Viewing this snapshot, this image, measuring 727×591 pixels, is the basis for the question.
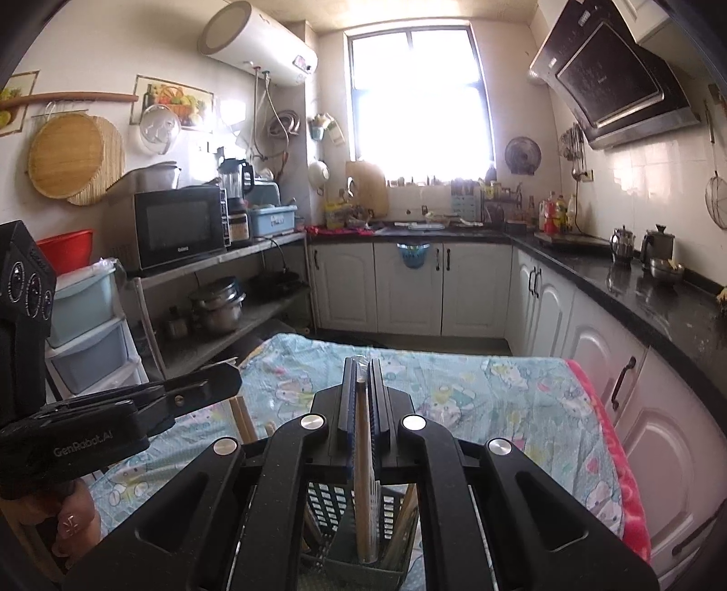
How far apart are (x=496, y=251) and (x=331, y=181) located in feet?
4.56

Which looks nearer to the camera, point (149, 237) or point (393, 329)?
point (149, 237)

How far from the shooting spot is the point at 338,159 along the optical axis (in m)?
2.05

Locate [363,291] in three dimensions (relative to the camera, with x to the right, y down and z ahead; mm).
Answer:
(13, -45, 1751)

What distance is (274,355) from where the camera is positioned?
25.71 inches

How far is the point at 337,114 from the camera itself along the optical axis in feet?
6.39

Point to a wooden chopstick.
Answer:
[362,455]

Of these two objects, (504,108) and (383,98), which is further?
(383,98)

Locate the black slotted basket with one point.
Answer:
(350, 518)

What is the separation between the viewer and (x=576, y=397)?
380mm

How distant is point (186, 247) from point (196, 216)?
127 millimetres

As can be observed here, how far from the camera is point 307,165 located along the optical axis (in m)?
1.84

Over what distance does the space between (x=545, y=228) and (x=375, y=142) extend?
1.46 m

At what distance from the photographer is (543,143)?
1518 mm

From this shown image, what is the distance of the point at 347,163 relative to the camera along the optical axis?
6.691 feet

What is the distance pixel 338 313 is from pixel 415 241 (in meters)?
0.70

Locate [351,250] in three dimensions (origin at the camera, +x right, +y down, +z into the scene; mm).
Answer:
(-65, -296, 1684)

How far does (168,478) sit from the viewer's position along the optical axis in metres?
0.28

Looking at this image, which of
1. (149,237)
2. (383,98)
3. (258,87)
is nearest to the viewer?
(149,237)
